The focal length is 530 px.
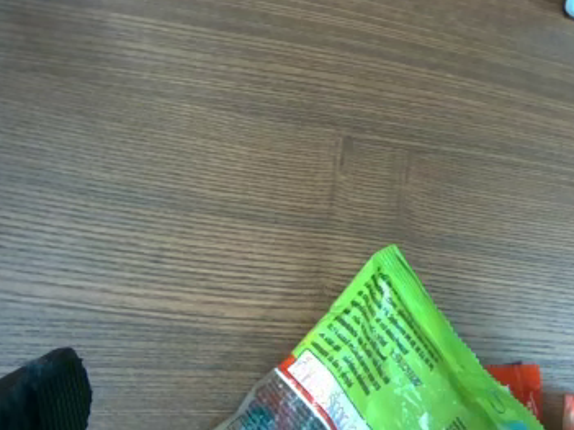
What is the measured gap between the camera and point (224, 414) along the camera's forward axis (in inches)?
9.44

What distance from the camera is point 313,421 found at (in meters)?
0.217

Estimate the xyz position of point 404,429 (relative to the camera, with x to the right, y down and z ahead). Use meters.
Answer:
(0.051, 0.092, 0.228)

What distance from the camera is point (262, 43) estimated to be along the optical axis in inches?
10.68

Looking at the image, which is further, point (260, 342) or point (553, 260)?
point (553, 260)

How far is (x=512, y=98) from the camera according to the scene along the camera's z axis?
0.967ft

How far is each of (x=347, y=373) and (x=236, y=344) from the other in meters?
0.053

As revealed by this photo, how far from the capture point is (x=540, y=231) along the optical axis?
0.933 feet

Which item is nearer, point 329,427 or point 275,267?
point 329,427

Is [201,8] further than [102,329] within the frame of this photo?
Yes

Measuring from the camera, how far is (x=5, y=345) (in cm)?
22.9

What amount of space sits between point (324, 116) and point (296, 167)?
0.103 feet

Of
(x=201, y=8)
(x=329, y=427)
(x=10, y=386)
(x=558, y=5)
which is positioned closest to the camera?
(x=10, y=386)

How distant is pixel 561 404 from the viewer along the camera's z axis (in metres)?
0.270

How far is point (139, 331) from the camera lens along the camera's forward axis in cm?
23.9

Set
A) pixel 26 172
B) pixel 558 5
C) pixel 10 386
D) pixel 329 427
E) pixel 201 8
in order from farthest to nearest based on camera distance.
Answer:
1. pixel 558 5
2. pixel 201 8
3. pixel 26 172
4. pixel 329 427
5. pixel 10 386

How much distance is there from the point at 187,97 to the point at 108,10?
0.181ft

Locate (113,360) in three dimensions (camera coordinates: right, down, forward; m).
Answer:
(-0.071, 0.061, 0.235)

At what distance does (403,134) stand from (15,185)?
0.183 m

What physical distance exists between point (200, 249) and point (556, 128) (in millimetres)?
216

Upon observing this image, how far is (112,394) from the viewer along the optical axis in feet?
0.765

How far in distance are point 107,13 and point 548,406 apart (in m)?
0.297

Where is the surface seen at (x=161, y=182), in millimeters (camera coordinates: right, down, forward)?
(-56, -15, 251)
